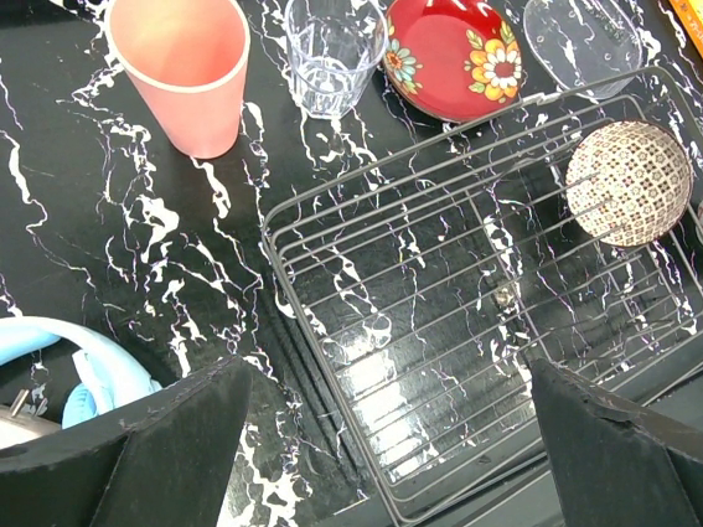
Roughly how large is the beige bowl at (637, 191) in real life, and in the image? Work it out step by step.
Real span ≈ 11.2 cm
Edge pixels: (629, 122), (629, 246)
Apparent span = 246 - 122 = 124 px
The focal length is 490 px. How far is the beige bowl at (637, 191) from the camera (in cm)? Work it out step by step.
Depth = focal length · real span / apparent span = 490 · 11.2 / 124 = 44.3 cm
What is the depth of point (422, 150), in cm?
48.7
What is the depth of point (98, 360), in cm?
31.6
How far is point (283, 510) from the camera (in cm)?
39.9
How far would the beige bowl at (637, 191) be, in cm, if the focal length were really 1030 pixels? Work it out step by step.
Depth = focal length · real span / apparent span = 1030 · 11.2 / 124 = 93.0 cm
